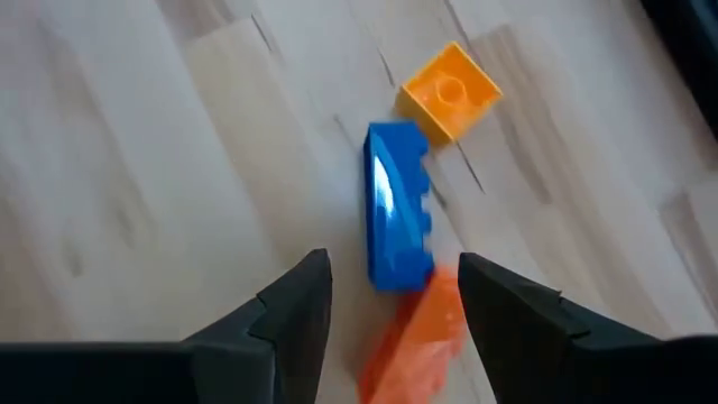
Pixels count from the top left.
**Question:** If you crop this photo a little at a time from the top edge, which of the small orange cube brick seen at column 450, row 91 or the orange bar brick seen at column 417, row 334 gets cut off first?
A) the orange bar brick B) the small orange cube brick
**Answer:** B) the small orange cube brick

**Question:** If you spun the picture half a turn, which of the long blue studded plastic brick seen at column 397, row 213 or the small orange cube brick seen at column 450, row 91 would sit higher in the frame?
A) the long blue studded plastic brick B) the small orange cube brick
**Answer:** A) the long blue studded plastic brick

